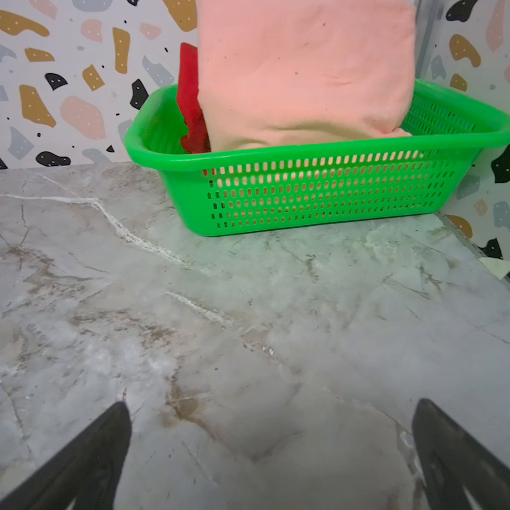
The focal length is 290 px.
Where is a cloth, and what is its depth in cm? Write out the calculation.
Location: (308, 66)
Edges: (199, 75), (414, 75)
Size in pixels = 414 - 199 = 215 px
Real size ~ 22.3 cm
Distance from the camera = focal length * real size / size in pixels = 290 * 22.3 / 215 = 30.1 cm
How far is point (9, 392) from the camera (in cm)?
18.6
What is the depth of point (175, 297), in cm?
24.4
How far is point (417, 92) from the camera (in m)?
0.401
